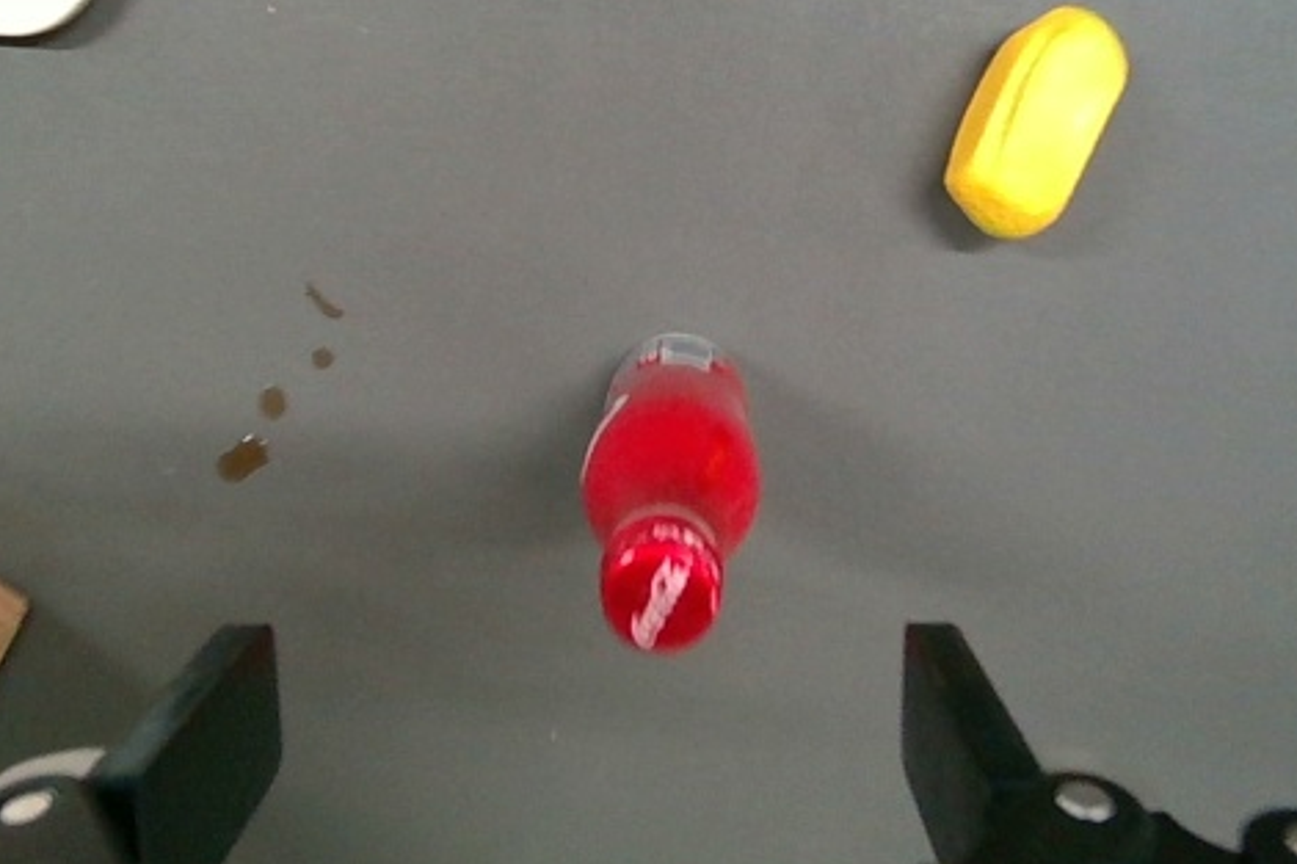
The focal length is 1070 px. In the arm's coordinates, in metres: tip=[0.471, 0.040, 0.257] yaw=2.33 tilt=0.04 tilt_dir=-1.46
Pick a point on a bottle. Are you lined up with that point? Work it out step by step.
Bottle: pixel (671, 470)
Spot straight below the gripper: (636, 391)
Error right in the picture ~ 0.012 m
Error up in the picture ~ -0.011 m
Picture right, in the arm's axes = (cos(yaw), sin(yaw)) = (cos(2.33), sin(2.33)) = (-0.688, 0.725)
Picture up, in the arm's axes = (-sin(yaw), cos(yaw)) = (-0.725, -0.688)
Move = error right * picture right + error up * picture up = 0.012 * (-0.688, 0.725) + (-0.011) * (-0.725, -0.688) = (0.000, 0.016) m
Goal = tip + move = (0.471, 0.040) + (0.000, 0.016) = (0.471, 0.056) m
Length of the move = sqrt(0.000**2 + 0.016**2) = 0.016 m
Lined up (within 0.02 m)? 0.016 < 0.02, so yes
